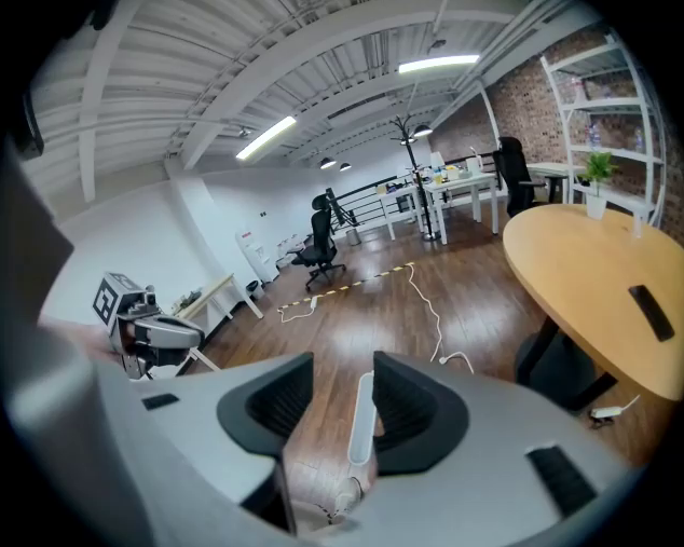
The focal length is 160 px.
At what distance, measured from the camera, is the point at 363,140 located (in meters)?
4.878

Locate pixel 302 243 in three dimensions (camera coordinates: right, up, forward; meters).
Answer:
(-0.983, 0.753, 3.948)

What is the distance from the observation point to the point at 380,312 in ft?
4.535

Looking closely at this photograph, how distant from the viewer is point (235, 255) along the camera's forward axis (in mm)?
2592

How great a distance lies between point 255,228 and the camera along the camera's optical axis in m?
3.257

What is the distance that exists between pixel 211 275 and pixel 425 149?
7.494m

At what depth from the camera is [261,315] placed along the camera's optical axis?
2.051 m

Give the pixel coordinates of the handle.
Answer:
(361, 423)

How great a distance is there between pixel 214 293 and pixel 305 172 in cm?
563.8

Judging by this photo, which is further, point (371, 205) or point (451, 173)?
point (371, 205)

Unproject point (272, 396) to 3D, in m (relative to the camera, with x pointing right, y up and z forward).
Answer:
(-0.036, -0.063, 0.068)

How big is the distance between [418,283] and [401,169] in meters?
1.745

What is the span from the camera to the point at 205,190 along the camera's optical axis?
2.103 metres

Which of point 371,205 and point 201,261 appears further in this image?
point 371,205

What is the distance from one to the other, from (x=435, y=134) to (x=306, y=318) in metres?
7.010

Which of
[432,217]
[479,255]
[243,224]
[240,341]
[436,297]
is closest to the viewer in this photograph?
[436,297]

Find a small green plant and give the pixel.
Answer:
(599, 167)

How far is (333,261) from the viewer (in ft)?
8.886

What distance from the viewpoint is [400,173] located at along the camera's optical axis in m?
2.131
